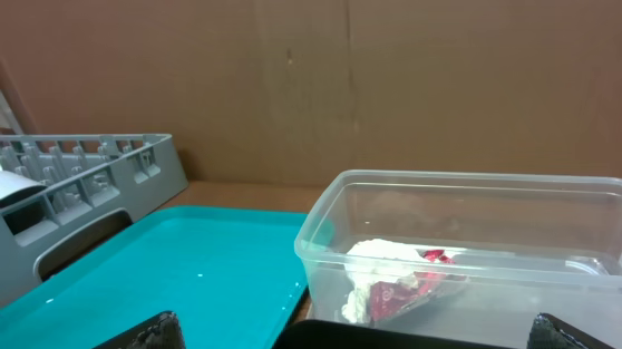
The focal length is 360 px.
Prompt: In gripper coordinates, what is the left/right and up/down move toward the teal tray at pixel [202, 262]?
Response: The gripper should go 0.194 m to the left and 0.192 m down.

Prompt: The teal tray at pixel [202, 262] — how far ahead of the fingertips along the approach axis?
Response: It's 0.309 m.

